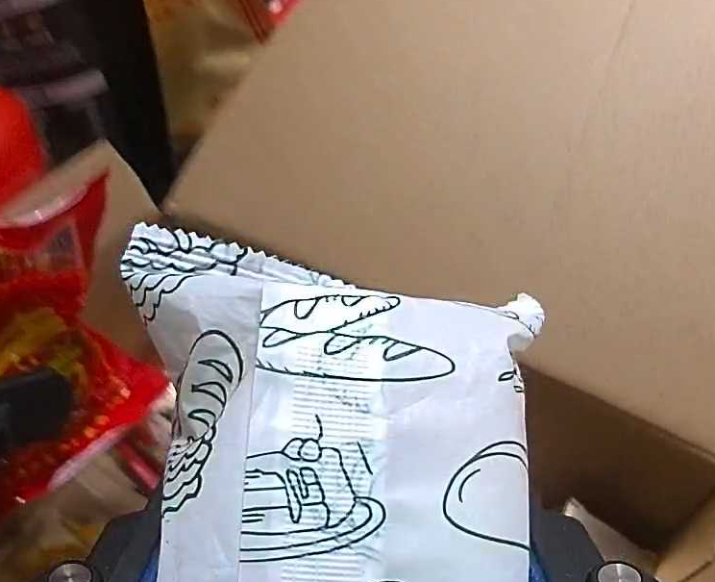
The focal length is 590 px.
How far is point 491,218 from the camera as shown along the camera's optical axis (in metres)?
0.191

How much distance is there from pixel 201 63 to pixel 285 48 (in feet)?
0.202

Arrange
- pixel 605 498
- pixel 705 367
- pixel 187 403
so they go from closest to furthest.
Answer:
pixel 187 403 → pixel 705 367 → pixel 605 498

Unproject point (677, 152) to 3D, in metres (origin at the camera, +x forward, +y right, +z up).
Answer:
(0.177, 0.109, 0.048)

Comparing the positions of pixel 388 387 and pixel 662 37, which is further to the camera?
pixel 662 37

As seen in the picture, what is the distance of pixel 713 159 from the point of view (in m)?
0.172

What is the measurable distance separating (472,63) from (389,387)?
16.0cm

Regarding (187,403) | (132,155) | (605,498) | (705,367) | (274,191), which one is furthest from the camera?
(132,155)

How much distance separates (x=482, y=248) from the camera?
7.44 inches

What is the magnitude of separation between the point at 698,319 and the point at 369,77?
0.149 meters

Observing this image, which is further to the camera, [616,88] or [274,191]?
[274,191]

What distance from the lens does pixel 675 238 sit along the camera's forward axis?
0.558 ft

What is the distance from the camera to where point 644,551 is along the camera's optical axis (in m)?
0.176

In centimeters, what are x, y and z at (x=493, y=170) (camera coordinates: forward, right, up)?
(19.5, 4.6, 4.1)

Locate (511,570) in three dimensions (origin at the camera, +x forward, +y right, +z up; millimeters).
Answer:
(82, 24, -43)

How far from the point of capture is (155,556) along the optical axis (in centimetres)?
8.1

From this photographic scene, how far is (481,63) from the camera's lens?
209 mm

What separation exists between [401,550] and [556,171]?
0.479ft

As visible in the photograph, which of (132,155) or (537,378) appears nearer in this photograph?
(537,378)

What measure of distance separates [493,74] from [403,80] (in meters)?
0.035

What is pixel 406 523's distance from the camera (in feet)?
0.273

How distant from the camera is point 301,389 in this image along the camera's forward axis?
0.091 meters

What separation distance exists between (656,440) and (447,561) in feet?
0.357
